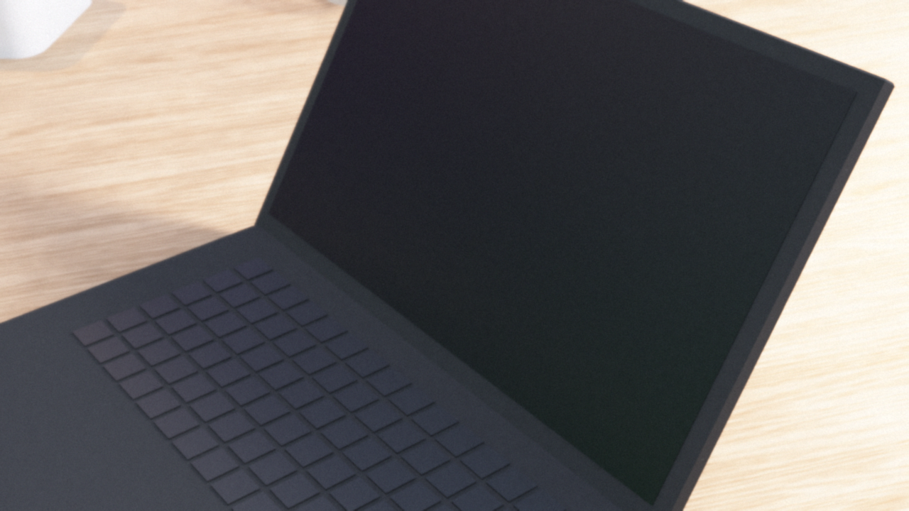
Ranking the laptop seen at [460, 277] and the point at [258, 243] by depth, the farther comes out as the point at [258, 243].
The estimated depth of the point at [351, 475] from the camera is 59.9 centimetres.
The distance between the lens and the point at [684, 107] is 58.7 centimetres.
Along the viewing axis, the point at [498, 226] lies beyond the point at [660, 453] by 8.8 centimetres.
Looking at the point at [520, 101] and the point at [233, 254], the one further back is the point at [233, 254].
